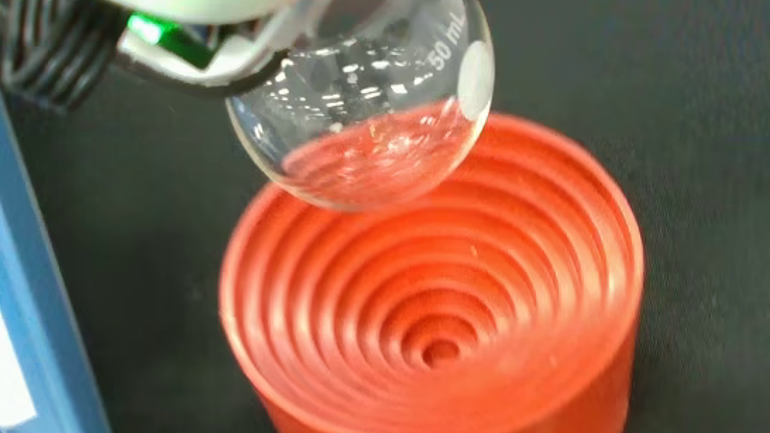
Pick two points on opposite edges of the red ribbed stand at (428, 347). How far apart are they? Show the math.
Actual size ≈ 8.3 cm
Edge pixels: (262, 400), (641, 280)
Size in pixels = √((641 − 262)² + (400 − 280)²) = 398 px
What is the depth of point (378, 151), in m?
0.169
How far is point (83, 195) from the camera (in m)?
0.296
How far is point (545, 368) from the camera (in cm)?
18.5
